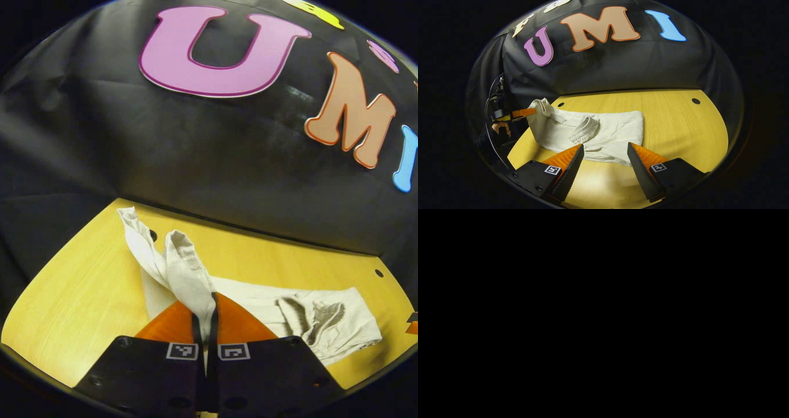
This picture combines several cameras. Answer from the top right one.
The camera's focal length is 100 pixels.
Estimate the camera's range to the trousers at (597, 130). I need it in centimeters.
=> 32.6 cm
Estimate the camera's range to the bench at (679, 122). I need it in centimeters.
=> 26.7 cm
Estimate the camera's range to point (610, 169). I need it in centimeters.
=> 20.3 cm
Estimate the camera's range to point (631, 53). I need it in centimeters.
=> 37.6 cm
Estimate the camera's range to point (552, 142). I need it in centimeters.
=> 32.6 cm
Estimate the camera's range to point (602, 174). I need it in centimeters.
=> 19.4 cm
